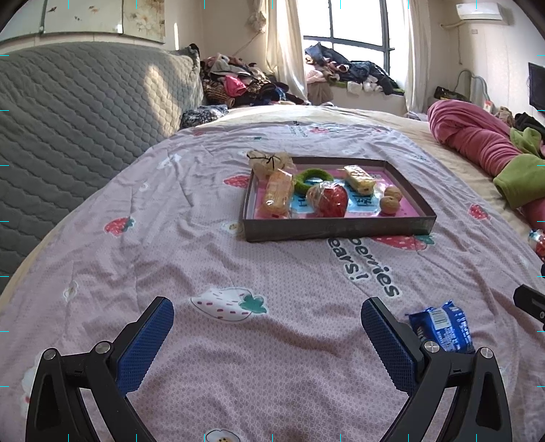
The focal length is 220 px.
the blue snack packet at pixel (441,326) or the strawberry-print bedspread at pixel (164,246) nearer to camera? blue snack packet
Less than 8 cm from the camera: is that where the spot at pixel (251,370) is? no
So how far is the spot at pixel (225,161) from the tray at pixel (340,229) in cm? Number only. 35.2
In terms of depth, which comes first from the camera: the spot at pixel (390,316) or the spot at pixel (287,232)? spot at pixel (390,316)
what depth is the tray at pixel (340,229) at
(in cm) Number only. 30.0
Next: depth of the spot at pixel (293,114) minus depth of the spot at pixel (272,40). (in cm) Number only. -75.4
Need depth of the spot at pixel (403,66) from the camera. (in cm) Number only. 207.1
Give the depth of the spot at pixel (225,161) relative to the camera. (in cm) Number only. 53.4
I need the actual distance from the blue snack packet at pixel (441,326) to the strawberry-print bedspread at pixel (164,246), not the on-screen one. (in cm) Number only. 34.2
